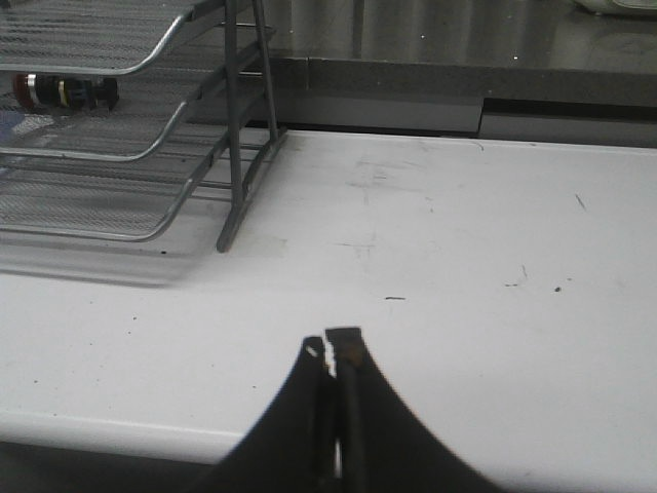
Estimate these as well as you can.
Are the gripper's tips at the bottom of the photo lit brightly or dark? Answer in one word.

Dark

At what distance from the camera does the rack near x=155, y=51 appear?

341 mm

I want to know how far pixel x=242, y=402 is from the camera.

304 mm

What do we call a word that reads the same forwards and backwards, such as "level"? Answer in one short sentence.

It is called a palindrome.

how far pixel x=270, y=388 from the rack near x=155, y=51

234 mm

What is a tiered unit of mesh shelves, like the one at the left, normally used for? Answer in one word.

Storage

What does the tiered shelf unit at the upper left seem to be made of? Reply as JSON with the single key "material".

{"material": "metal"}

